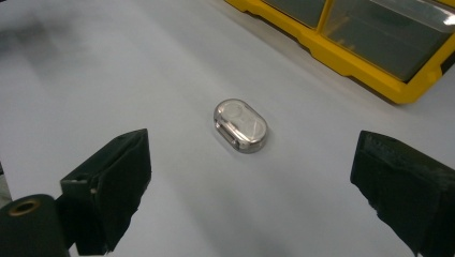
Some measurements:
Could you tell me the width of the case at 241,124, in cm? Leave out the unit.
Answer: 4.3
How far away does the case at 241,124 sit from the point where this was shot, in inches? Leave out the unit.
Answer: 9.3
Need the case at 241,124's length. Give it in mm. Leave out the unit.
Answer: 64
